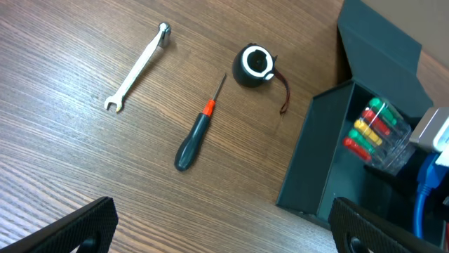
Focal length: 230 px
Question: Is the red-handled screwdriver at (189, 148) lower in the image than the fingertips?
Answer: No.

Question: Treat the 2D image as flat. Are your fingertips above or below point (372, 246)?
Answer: In the 2D image, the fingertips are above point (372, 246).

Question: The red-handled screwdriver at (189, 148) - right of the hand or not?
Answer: No.

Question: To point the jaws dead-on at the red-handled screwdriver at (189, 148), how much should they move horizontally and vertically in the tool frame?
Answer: Move 42 millimetres to the left and 75 millimetres down.

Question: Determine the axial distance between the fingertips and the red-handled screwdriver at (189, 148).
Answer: Close to 169 millimetres.

